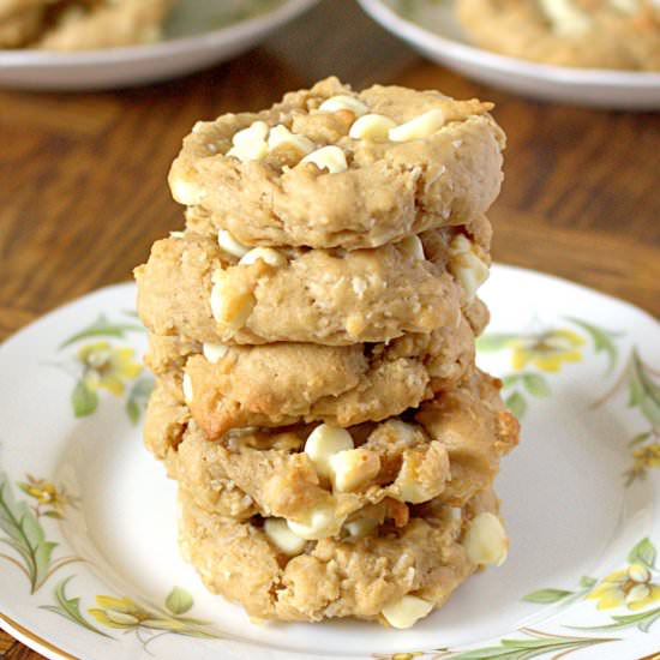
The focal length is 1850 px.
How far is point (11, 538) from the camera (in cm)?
36.7
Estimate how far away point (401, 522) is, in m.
0.351
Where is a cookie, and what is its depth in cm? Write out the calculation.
Position in the image: (351, 478)
Edge pixels: (171, 474), (516, 442)
Apparent span = √((516 − 171)² + (474 − 442)²) = 346 px
Actual span ≈ 6.5 cm
Depth = focal length × actual span / apparent span = 1850 × 6.5 / 346 = 34.8 cm
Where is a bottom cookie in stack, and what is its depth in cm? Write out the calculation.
Position in the image: (343, 504)
Edge pixels: (181, 519), (495, 497)
Apparent span = √((495 − 181)² + (519 − 497)²) = 315 px
Actual span ≈ 5.9 cm
Depth = focal length × actual span / apparent span = 1850 × 5.9 / 315 = 34.7 cm
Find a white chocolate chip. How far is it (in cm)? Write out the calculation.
Position in the image: (467, 265)
Edge pixels: (457, 235), (473, 299)
Apparent span = √((473 − 457)² + (299 − 235)²) = 66 px
Actual span ≈ 1.2 cm
Depth = focal length × actual span / apparent span = 1850 × 1.2 / 66 = 33.6 cm
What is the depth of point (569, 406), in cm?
41.8
